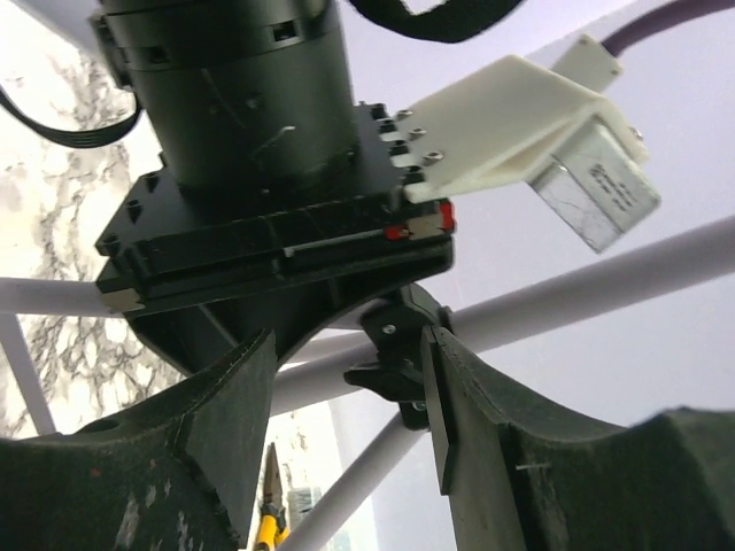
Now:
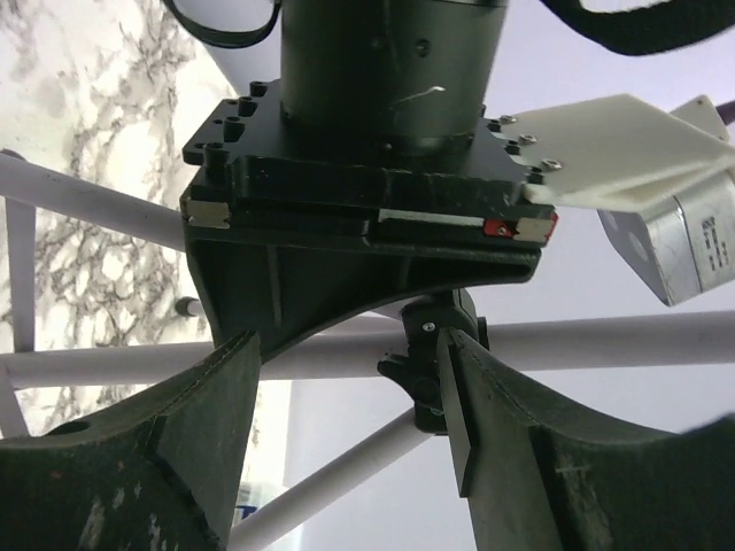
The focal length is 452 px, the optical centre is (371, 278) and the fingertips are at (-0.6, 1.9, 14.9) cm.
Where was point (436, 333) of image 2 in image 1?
[412, 333]
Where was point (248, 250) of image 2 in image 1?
[189, 311]
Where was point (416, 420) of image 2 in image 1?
[403, 420]
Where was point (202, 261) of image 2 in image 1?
[152, 332]
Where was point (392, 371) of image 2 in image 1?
[359, 378]
